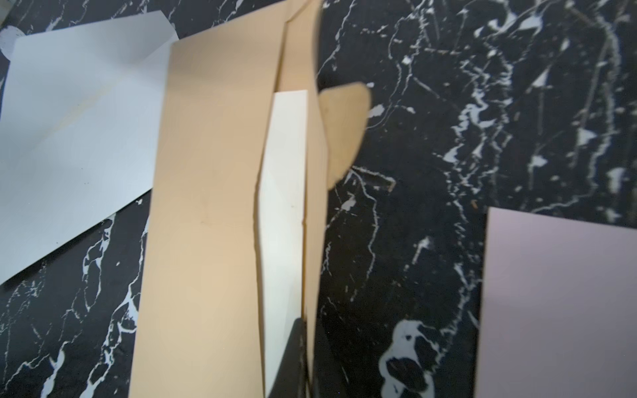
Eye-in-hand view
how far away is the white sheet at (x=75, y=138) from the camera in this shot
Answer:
7.3 inches.
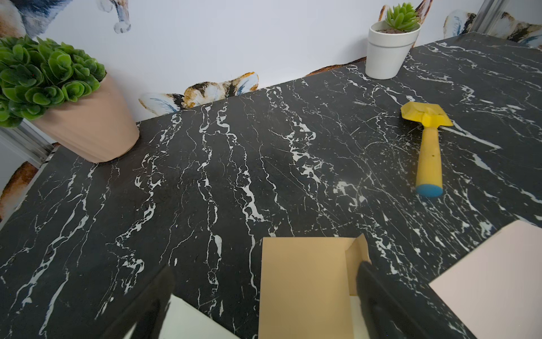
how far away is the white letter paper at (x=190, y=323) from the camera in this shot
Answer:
7.4 inches.
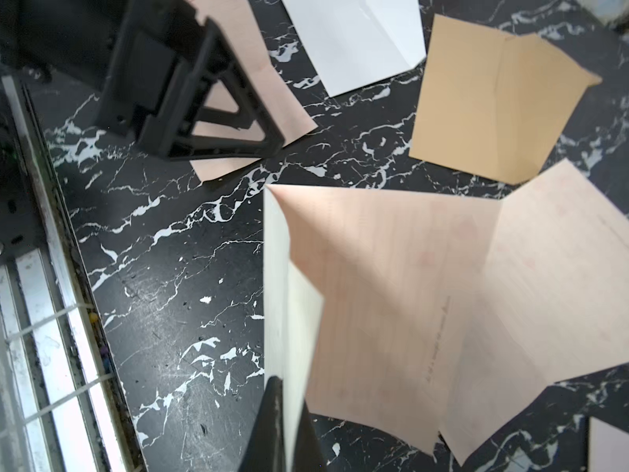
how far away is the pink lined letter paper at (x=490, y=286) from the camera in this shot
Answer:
10.2 inches.
